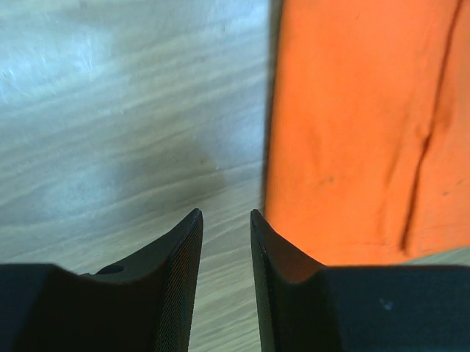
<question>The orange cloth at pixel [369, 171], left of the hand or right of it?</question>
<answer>Right</answer>
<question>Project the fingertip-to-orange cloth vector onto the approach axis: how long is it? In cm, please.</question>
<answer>Roughly 4.9 cm</answer>
